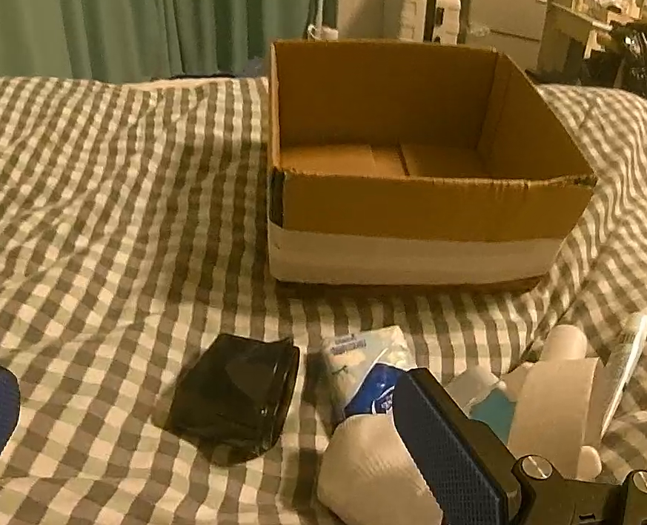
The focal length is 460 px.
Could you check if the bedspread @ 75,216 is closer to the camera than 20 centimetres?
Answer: No
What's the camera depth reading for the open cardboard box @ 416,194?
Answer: 26.7 centimetres, roughly.
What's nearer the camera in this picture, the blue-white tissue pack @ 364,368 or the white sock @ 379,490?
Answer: It's the white sock.
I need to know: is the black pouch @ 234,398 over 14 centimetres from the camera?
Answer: Yes
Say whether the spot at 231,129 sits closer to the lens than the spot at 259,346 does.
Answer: No
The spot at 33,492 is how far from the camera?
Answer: About 13.2 centimetres from the camera.
